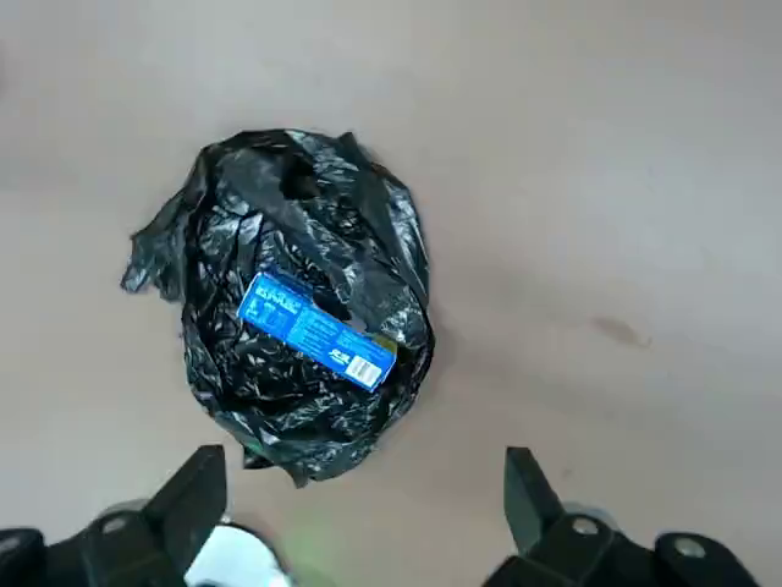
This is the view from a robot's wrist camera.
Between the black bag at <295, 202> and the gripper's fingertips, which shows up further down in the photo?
In the photo, the gripper's fingertips appear further down.
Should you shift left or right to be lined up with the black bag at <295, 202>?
Relative to the gripper, the black bag at <295, 202> is on the left.
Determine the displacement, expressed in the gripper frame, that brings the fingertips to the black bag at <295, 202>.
The hand-frame displacement from the fingertips to the black bag at <295, 202> is 8.8 cm left, 10.5 cm up and 30.0 cm forward.
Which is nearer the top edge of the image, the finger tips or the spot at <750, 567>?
The finger tips are nearer the top of the image than the spot at <750, 567>.
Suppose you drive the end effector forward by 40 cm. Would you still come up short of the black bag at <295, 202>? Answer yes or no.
no
